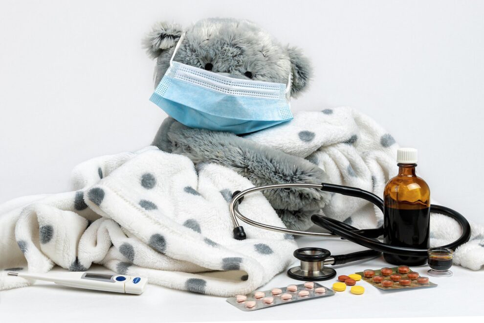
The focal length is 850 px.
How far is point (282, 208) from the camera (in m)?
0.977
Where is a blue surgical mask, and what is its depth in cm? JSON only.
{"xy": [221, 100], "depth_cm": 98.5}
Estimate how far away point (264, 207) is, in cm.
93.6
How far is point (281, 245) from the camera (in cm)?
88.6
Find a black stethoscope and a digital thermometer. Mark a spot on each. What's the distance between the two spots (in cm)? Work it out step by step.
Black stethoscope: pixel (337, 230), depth ≈ 86.2 cm
Digital thermometer: pixel (92, 281), depth ≈ 80.9 cm
Difference in the image plane ≈ 24.3 cm
Depth difference = 86.2 - 80.9 = 5.3 cm
Total distance = √(difference in the image plane² + depth difference²) = √(24.3² + 5.3²) = 24.9 cm
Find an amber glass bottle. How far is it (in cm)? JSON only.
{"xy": [407, 210], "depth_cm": 86.5}
